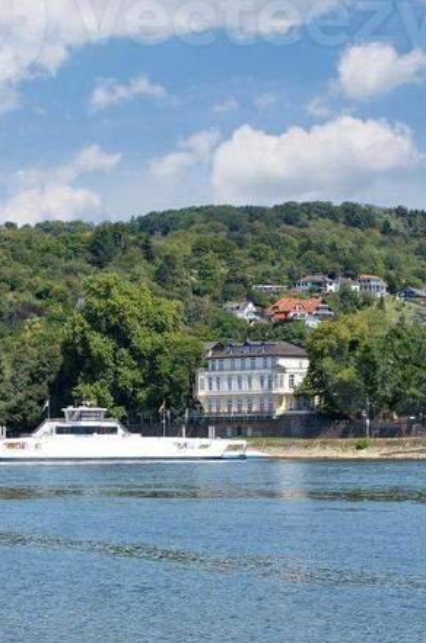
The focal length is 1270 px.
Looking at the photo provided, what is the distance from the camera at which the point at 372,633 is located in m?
26.2

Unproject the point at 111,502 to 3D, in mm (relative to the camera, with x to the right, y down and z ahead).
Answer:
(-5894, 10597, 73583)

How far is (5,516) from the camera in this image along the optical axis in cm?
6293

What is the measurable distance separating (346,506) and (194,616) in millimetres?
38066

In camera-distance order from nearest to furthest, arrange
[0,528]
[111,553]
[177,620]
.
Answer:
[177,620]
[111,553]
[0,528]

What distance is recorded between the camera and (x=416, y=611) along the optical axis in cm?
2939

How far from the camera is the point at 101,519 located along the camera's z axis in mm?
60315

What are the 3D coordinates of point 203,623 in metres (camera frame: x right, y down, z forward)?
(-0.21, 6.75, 27.97)

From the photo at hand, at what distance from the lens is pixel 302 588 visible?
34.0 meters

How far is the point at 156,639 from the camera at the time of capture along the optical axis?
26130 mm

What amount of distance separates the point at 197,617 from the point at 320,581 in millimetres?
7549

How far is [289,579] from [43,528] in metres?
21.8

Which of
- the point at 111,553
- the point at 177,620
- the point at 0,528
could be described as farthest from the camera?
the point at 0,528

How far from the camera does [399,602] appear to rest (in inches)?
1219

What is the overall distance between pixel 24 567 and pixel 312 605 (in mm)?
12676

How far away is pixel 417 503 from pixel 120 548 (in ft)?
84.4

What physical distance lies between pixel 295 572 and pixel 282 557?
439 cm

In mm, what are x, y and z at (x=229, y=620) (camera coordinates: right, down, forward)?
(377, 6784, 28374)

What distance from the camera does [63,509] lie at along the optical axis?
68.0 metres

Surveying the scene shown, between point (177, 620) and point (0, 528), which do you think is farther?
point (0, 528)

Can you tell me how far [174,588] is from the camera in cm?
3431

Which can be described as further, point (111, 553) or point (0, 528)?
point (0, 528)

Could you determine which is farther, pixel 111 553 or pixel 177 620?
pixel 111 553
